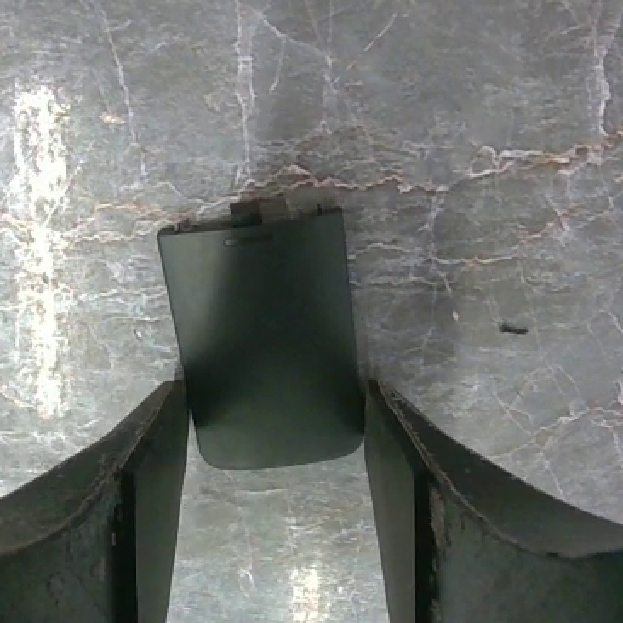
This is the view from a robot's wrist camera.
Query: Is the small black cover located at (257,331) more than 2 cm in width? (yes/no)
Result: Yes
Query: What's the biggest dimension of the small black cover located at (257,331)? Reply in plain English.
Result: The maximum extent of the small black cover located at (257,331) is roughly 5.9 cm.
